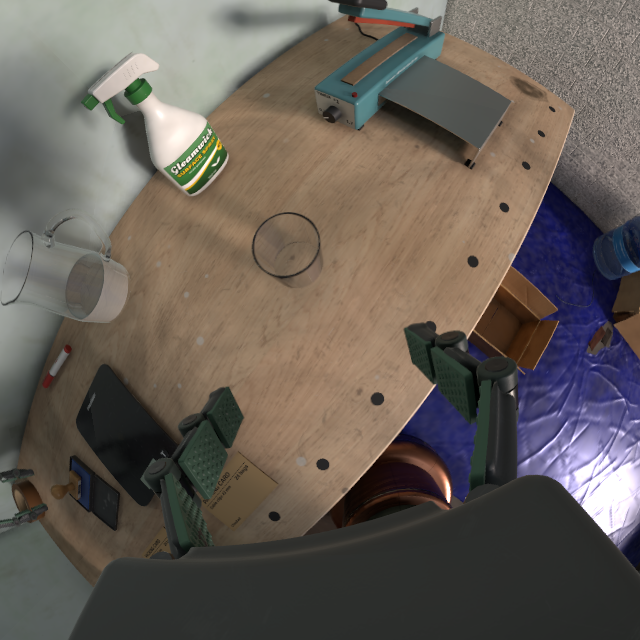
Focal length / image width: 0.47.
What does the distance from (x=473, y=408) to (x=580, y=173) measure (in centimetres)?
178.8

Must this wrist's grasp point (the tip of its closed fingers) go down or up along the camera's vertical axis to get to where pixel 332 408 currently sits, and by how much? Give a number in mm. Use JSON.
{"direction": "down", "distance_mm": 83}

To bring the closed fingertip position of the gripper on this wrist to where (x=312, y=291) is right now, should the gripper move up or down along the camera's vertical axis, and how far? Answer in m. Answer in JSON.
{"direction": "up", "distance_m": 0.076}

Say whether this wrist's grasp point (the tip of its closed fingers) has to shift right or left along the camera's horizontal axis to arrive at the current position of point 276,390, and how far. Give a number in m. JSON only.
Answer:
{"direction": "left", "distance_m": 0.061}

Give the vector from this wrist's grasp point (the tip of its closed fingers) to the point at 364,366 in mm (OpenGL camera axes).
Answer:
(59, -26, -227)

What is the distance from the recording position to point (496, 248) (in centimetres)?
38.9

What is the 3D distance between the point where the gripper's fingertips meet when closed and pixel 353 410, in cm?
24.2

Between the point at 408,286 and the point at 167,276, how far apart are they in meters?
0.375

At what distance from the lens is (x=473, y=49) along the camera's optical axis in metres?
0.438

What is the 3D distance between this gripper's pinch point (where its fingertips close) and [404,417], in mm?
260

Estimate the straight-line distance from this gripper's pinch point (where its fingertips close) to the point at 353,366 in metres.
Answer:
0.234

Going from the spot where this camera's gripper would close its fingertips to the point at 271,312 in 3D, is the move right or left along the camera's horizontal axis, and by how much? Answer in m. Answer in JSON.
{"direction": "left", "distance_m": 0.068}

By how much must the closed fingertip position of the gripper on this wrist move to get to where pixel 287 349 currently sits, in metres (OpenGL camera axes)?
(-0.045, -0.004, -0.241)

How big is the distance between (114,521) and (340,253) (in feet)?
2.193

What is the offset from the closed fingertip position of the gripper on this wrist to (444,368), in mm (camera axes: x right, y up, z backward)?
(53, 16, 47)

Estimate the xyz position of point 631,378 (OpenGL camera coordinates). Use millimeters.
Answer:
(1836, -345, -1051)

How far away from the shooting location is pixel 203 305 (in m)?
0.429

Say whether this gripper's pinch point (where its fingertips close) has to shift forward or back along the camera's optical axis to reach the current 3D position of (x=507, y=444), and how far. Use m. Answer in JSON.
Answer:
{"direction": "back", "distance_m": 0.098}

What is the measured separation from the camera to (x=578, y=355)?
1.124 meters

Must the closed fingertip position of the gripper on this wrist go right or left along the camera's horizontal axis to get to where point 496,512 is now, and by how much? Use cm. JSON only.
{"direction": "right", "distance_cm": 2.5}
